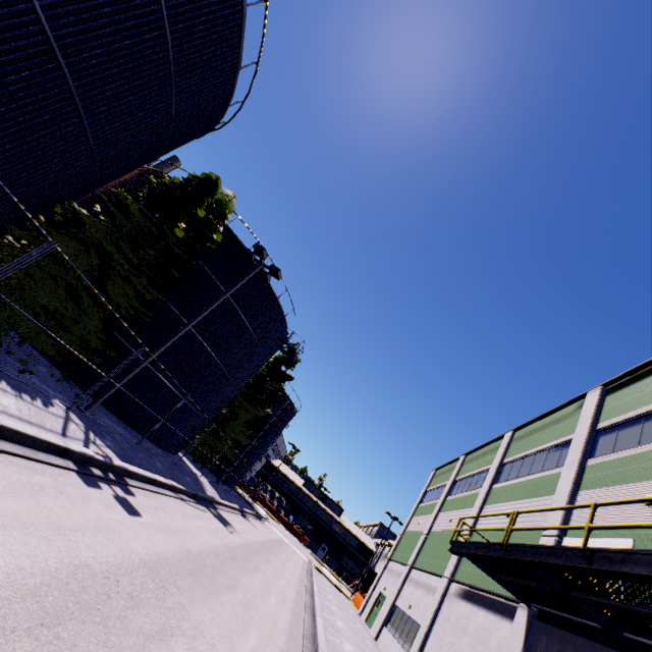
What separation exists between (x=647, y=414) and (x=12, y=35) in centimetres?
2132

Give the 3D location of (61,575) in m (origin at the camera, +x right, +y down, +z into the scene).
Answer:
(-3.42, 3.22, 4.22)

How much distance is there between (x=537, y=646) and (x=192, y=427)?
2059cm

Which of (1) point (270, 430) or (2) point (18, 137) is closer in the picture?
(2) point (18, 137)

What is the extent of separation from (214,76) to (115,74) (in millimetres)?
3898

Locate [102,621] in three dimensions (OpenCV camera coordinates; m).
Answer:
(-2.79, 3.70, 4.07)

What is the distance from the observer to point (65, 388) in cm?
1370

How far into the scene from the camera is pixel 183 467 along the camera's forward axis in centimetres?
2106

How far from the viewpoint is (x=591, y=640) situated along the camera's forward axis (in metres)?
8.64

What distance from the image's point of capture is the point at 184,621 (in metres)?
5.59

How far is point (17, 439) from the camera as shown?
6.20 metres

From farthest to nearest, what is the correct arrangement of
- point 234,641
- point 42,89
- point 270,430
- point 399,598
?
point 270,430, point 399,598, point 42,89, point 234,641

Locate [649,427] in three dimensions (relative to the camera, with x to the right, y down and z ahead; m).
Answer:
(11.46, 3.59, 11.55)

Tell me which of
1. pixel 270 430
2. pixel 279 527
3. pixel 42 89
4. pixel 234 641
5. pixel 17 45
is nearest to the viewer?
pixel 234 641

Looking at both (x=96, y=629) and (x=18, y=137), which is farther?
(x=18, y=137)

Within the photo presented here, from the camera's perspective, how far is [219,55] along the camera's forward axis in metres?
11.3

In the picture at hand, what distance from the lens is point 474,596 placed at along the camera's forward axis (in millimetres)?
14836

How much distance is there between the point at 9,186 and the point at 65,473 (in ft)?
26.7

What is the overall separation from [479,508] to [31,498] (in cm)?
2152

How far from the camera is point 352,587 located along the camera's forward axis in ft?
209

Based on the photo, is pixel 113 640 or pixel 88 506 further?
pixel 88 506

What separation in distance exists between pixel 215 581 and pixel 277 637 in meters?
2.20

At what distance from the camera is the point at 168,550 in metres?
7.75
